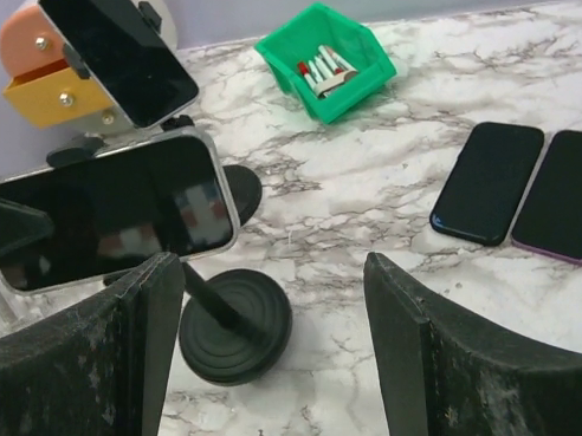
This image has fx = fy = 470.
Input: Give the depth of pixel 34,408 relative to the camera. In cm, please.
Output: 6.5 centimetres
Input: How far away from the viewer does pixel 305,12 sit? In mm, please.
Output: 679 millimetres
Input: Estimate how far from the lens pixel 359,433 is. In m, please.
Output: 0.402 metres
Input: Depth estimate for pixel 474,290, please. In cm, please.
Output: 43.3 centimetres
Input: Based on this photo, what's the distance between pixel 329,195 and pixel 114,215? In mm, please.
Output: 337 millimetres
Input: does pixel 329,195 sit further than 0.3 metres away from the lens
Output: yes
